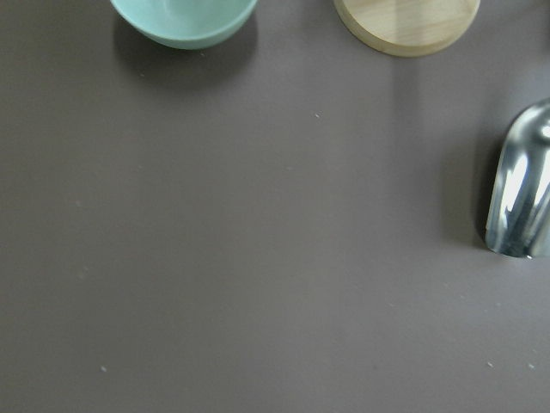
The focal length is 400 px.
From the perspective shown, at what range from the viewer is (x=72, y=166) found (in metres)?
0.36

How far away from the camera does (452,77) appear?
390mm

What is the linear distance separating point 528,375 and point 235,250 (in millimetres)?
295

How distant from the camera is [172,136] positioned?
37.0 cm

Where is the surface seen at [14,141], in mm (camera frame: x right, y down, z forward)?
(-239, -58, 361)

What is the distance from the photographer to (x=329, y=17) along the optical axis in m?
0.39

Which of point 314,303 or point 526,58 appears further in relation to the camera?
point 526,58

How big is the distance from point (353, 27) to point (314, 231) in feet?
0.66

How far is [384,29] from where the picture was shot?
0.38 meters

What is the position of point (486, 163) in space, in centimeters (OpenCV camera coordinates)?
(20.3, -4.0, 38.3)

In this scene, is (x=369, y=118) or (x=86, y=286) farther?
(x=369, y=118)

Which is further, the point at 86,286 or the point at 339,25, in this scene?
the point at 339,25

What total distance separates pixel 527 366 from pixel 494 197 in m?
0.16

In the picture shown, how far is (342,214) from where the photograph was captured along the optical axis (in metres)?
0.37

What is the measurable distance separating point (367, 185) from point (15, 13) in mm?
370

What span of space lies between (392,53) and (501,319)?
0.895 ft

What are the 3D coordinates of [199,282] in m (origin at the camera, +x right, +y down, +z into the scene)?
(-0.069, 0.070, 0.358)

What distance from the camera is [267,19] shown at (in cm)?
38.6

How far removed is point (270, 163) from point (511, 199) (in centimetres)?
21.9

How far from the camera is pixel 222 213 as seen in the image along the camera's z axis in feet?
1.20

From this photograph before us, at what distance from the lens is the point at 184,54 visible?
1.240ft
